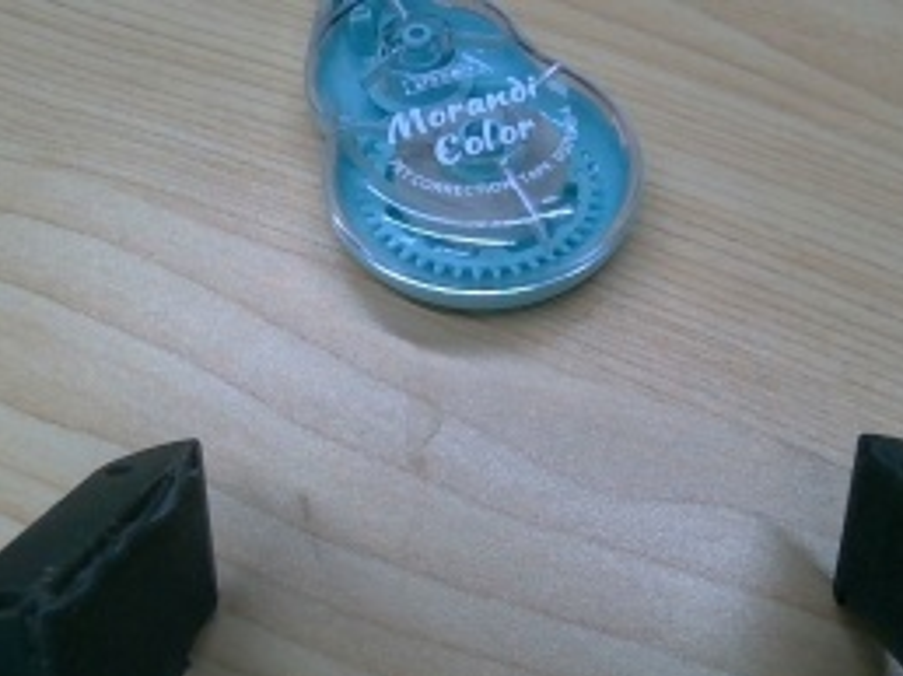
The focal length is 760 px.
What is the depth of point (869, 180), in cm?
13.7
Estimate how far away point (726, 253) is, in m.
0.13
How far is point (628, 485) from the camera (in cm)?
10.8
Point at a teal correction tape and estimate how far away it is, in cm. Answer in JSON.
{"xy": [477, 148], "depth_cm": 12.1}
